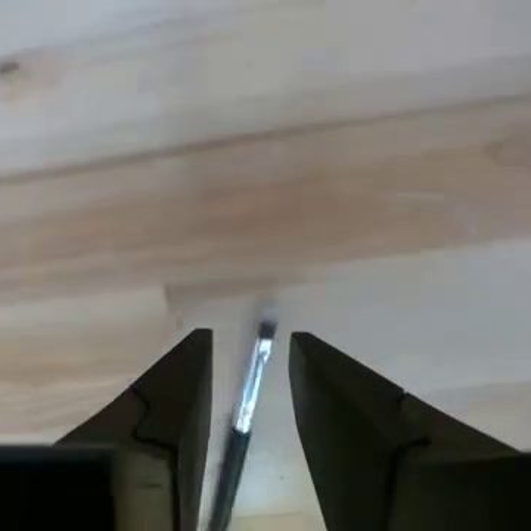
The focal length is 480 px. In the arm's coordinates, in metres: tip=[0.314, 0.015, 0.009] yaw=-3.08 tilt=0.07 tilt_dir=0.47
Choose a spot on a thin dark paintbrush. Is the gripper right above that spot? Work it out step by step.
Thin dark paintbrush: at (252, 375)
Where the gripper would land: (253, 303)
Error right in the picture ≈ 0.002 m
Error up in the picture ≈ -0.024 m
Picture right, in the arm's axes = (cos(yaw), sin(yaw)) = (cos(-3.08), sin(-3.08)) = (-0.998, -0.062)
Picture up, in the arm's axes = (-sin(yaw), cos(yaw)) = (0.062, -0.998)
Move = error right * picture right + error up * picture up = 0.002 * (-0.998, -0.062) + (-0.024) * (0.062, -0.998) = (-0.003, 0.024) m
Goal = tip + move = (0.314, 0.015) + (-0.003, 0.024) = (0.311, 0.039) m
Distance to move = sqrt((-0.003)^2 + 0.024^2) = 0.024 m
Lined up (within 0.02 m)? 0.024 >= 0.02, so no
